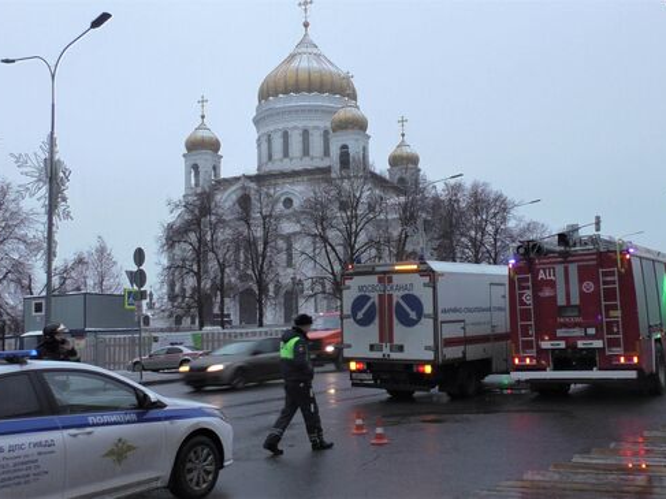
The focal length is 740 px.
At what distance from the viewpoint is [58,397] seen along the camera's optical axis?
20.4ft

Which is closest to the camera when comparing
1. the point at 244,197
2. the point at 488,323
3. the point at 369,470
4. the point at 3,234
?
the point at 369,470

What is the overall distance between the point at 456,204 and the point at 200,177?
35.1m

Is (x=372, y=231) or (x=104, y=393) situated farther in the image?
(x=372, y=231)

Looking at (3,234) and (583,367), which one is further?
(3,234)

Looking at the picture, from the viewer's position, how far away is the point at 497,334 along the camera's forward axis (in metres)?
16.6

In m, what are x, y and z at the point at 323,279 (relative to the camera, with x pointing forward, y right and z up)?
(52.44, -0.67, -2.13)

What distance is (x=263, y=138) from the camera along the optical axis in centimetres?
7840

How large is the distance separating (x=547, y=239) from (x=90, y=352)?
60.6 ft

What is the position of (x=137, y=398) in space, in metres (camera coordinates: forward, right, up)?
(6.89, -1.81, -1.38)

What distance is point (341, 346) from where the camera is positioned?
15.2m

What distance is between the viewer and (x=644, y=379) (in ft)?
46.1

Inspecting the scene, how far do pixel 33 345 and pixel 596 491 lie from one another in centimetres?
2323

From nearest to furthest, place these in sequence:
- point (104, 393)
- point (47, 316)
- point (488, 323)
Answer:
1. point (104, 393)
2. point (488, 323)
3. point (47, 316)

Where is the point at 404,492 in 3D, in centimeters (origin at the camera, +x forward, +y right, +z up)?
(719, 70, -238)

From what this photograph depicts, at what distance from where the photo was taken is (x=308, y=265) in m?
67.3

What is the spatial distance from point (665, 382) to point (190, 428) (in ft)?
38.1

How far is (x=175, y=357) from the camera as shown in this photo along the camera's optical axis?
2979 cm

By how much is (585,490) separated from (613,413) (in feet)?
20.4

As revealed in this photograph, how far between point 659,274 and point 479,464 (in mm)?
9323

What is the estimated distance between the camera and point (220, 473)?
8524mm

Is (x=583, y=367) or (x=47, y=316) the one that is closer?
(x=583, y=367)

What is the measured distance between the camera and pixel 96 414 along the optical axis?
6.39 metres
